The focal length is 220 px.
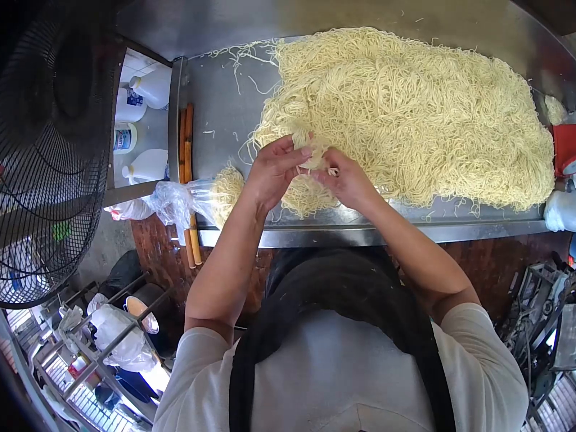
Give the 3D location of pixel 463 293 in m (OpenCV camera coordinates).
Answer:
(0.301, 0.138, 0.277)

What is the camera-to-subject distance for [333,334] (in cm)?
21.2

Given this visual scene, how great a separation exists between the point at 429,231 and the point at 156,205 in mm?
751

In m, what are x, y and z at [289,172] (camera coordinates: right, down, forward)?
(0.001, -0.075, 0.377)

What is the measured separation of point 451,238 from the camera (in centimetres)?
53.3

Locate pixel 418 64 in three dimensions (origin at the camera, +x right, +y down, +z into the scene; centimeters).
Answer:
(31.8, -39.1, 39.0)

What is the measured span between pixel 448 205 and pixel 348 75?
1.501 feet

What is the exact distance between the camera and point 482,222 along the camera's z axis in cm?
50.9

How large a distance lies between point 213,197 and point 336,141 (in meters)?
0.342

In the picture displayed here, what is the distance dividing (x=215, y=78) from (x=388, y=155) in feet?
1.755

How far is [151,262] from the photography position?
1.765 meters

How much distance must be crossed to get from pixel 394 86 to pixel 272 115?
0.952 ft

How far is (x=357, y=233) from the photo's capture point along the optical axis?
0.565 meters

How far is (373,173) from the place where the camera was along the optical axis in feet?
1.722

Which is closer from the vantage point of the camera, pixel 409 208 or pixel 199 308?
pixel 199 308

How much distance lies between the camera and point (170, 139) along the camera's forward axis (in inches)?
22.59

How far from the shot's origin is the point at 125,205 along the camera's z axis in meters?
1.257

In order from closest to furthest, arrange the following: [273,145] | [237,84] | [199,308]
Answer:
[199,308], [273,145], [237,84]

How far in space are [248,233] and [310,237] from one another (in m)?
0.265

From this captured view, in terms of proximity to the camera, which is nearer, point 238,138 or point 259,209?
point 259,209

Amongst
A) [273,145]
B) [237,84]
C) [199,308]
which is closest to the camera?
[199,308]

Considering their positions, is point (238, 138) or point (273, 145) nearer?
point (273, 145)

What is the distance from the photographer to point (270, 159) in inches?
12.68
